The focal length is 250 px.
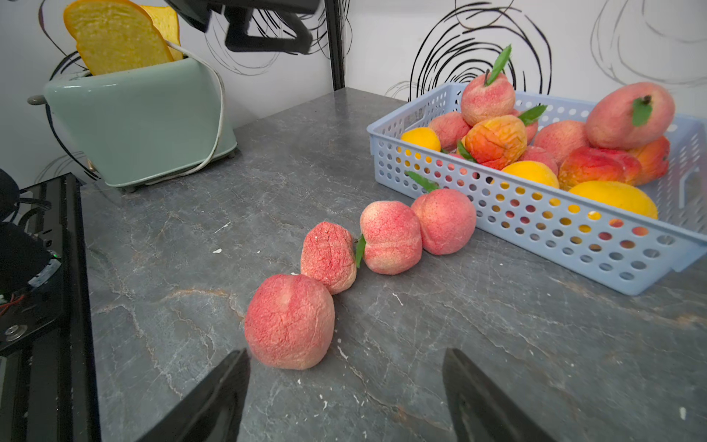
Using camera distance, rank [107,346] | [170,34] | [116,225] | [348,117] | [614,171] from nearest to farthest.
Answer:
[107,346] → [614,171] → [116,225] → [170,34] → [348,117]

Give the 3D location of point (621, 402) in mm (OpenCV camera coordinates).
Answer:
(201, 124, 180)

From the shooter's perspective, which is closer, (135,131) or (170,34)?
(135,131)

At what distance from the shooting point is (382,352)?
0.218 metres

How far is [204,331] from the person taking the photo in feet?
0.804

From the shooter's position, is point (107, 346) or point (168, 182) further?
point (168, 182)

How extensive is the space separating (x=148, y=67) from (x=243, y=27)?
10.46 inches

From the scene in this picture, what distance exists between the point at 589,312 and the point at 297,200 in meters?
0.356

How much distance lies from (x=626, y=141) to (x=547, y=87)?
0.262 meters

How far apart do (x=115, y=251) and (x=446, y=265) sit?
435 millimetres

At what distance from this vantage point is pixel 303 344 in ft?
0.595

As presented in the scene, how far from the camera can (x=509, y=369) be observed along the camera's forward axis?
0.200m

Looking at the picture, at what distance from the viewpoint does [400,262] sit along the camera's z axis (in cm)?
24.1

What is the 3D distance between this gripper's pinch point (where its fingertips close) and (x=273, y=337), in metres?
0.102

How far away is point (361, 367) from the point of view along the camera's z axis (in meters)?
0.211

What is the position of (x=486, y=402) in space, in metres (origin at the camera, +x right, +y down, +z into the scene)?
(0.039, 0.047, 0.069)

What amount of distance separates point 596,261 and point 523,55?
0.436 meters

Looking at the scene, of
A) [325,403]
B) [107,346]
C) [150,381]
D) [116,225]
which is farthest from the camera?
[116,225]

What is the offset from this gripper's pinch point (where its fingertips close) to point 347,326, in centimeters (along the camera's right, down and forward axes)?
(0.1, 4.5, 14.2)

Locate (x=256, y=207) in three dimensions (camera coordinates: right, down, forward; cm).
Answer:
(-13.8, -1.8, 38.4)

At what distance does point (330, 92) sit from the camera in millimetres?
852

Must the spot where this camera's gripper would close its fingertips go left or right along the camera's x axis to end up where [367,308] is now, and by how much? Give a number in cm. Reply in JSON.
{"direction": "right", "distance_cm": 2.1}

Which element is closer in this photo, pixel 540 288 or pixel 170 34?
pixel 540 288

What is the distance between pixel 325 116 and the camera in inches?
24.79

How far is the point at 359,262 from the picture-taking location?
0.241 meters

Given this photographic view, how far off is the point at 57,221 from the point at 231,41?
426mm

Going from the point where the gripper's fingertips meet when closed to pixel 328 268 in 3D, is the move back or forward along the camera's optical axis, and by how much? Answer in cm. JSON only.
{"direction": "forward", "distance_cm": 14.1}
